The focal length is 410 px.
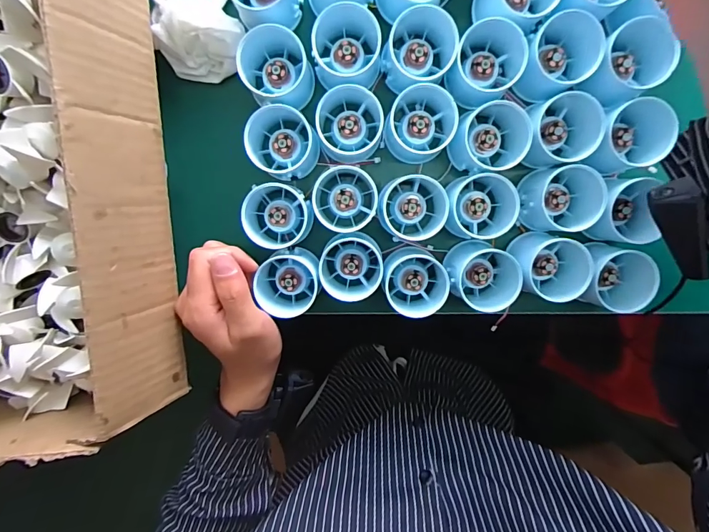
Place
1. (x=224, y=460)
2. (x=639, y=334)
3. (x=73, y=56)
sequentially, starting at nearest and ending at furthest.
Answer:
(x=73, y=56)
(x=224, y=460)
(x=639, y=334)

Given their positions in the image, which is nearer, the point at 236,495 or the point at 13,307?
the point at 13,307

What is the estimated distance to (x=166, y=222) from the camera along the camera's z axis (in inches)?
12.64

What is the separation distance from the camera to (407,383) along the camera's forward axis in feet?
1.846

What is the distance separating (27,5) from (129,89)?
65 millimetres

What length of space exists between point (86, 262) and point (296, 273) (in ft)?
0.508

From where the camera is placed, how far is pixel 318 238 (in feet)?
1.222

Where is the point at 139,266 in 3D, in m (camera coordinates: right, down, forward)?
(-0.156, 0.000, 0.292)

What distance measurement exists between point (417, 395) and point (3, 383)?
437 millimetres

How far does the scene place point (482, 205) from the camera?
0.340 m

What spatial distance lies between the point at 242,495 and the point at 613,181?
1.429 ft

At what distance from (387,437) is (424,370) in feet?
0.365

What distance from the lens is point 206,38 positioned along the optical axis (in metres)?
0.325

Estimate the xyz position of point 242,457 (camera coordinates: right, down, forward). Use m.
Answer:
(-0.104, 0.178, 0.376)

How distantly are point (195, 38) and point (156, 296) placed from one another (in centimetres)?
20.6

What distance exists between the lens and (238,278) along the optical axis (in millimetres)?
299

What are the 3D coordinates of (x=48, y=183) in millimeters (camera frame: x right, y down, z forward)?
(-203, -55, 268)

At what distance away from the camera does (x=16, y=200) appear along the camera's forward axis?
0.272 m

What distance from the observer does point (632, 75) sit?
0.338 metres

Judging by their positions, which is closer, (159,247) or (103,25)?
(103,25)

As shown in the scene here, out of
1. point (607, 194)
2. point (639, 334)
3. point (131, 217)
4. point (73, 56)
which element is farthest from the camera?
point (639, 334)

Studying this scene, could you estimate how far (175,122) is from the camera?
35.2 centimetres

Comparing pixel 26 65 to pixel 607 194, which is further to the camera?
pixel 607 194
